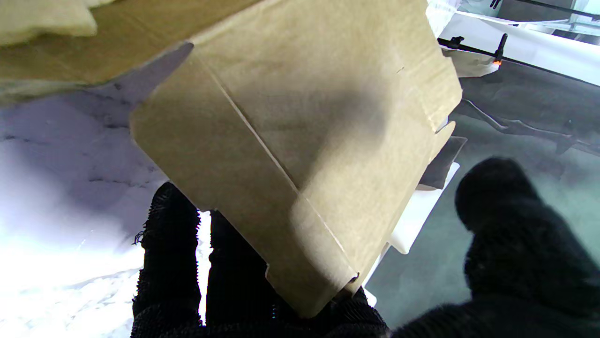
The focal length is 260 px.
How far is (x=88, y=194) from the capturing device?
0.323 feet

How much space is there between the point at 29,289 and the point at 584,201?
951mm

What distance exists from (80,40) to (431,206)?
2.327 feet

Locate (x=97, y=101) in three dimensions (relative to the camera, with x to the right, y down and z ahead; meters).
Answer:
(-0.067, -0.024, 0.087)

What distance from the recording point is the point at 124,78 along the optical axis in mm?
90

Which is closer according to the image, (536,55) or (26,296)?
(26,296)

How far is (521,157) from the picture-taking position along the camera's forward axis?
69.2 cm

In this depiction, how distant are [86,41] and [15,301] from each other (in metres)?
0.099

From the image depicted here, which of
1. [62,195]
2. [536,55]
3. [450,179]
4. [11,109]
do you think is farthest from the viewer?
[536,55]

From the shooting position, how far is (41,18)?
0.066 metres

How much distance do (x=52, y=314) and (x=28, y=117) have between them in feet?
0.293

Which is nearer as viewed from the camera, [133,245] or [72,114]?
[72,114]

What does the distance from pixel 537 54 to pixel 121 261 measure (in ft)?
6.736

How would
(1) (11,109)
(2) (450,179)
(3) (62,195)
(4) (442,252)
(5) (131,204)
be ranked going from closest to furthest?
(1) (11,109) → (3) (62,195) → (5) (131,204) → (4) (442,252) → (2) (450,179)

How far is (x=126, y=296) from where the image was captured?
5.55 inches

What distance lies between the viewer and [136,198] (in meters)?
0.114

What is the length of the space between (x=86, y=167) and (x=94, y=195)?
0.044 ft

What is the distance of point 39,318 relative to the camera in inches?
4.11

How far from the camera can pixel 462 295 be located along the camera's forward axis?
1.765 feet

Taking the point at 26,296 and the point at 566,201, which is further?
the point at 566,201

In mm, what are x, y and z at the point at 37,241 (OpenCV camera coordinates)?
(-93, 25, 91)

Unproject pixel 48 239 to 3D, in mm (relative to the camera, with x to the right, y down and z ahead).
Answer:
(-91, 25, 94)

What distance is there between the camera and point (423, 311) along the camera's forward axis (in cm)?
53.0
